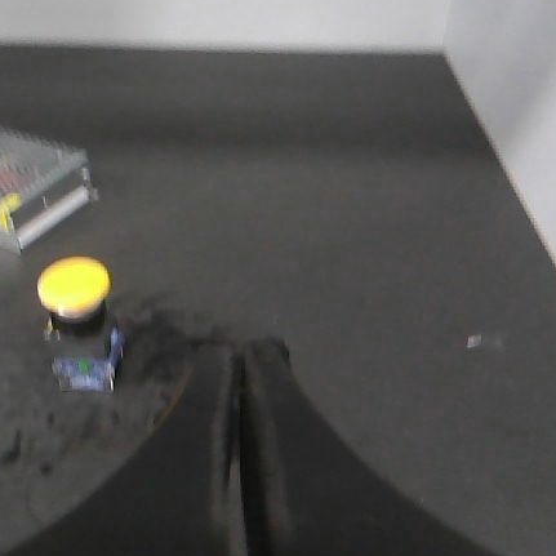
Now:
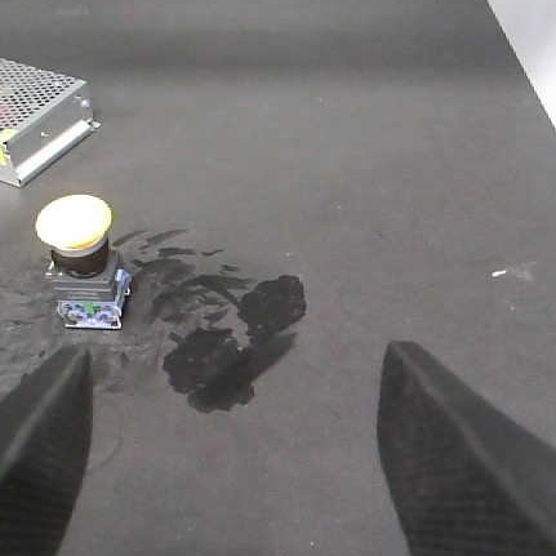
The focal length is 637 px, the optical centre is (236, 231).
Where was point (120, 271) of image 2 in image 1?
[115, 332]
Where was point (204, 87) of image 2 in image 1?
[198, 160]
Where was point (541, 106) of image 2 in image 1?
[512, 185]
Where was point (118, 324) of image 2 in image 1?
[110, 383]
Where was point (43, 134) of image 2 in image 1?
[44, 202]
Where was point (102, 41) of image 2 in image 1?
[103, 116]
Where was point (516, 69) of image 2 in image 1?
[490, 150]
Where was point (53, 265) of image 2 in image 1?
[51, 325]
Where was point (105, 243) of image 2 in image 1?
[102, 305]
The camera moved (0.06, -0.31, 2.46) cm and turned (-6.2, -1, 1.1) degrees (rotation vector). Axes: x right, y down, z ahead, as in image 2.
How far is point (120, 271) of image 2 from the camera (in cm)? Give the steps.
Match in image 1: (115, 332)
Lens distortion: small
Corrected for the turn = (115, 332) rotated by (6.2, 1, -1.1) degrees = (129, 264)
Disparity in x = 129 - 120 = 9 px, too small to triangulate
Depth ≈ 36.2 cm
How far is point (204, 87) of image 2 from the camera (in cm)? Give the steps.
Match in image 1: (198, 160)
Lens distortion: small
Corrected for the turn = (198, 160) rotated by (6.2, 1, -1.1) degrees = (207, 90)
Disparity in x = 207 - 204 = 3 px, too small to triangulate
Depth ≈ 57.9 cm
